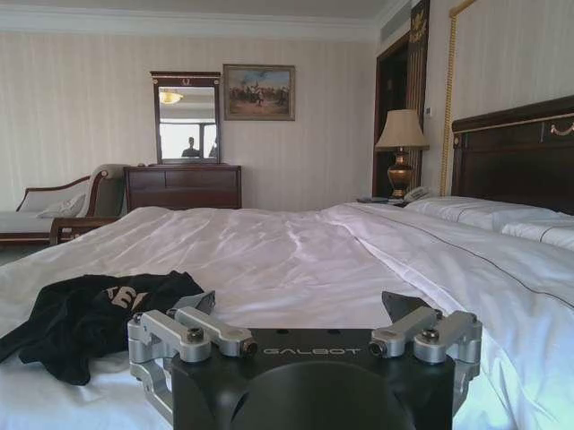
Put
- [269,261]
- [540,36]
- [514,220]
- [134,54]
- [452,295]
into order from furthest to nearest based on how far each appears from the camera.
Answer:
[134,54] → [540,36] → [514,220] → [269,261] → [452,295]

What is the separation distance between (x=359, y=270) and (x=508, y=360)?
16.61 inches

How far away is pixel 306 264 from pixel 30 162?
3857 millimetres

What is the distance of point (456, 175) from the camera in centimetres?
233.3

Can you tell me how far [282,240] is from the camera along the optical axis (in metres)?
1.27

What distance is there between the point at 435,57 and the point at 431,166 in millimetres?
839

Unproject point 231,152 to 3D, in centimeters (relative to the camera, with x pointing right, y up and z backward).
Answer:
(-56.3, 72.4, -388.0)

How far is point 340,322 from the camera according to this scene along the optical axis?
25.27 inches

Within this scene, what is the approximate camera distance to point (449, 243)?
3.155ft

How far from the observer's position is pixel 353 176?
13.367 feet

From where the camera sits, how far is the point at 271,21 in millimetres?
3725

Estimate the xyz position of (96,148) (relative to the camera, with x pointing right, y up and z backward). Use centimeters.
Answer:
(-197.8, 74.4, -369.6)

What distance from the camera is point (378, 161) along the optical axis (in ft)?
13.02

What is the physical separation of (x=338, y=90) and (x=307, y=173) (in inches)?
39.14

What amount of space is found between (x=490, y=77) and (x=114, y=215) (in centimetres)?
336.0

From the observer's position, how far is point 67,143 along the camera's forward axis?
3656 millimetres

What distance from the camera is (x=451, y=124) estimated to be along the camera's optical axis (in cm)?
237.9

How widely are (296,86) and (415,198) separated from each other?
2055mm

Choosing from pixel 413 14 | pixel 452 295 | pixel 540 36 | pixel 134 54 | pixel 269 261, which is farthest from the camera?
pixel 134 54

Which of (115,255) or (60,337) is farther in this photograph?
(115,255)

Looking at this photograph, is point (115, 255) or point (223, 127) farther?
point (223, 127)

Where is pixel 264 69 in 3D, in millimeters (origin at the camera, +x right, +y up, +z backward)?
(-202, 1613, -3779)

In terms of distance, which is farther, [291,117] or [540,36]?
[291,117]
